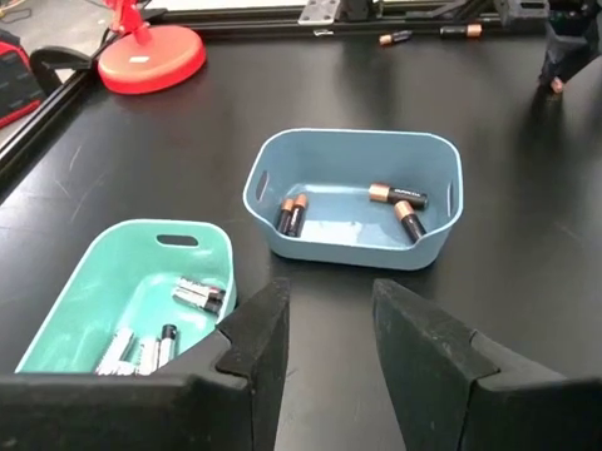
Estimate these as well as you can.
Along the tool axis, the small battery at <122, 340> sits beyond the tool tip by 14.9 cm.
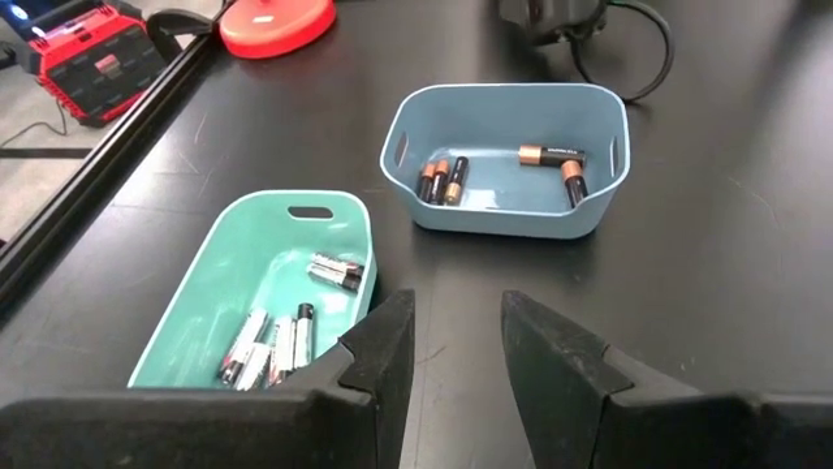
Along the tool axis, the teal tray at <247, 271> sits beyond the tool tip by 17.4 cm.
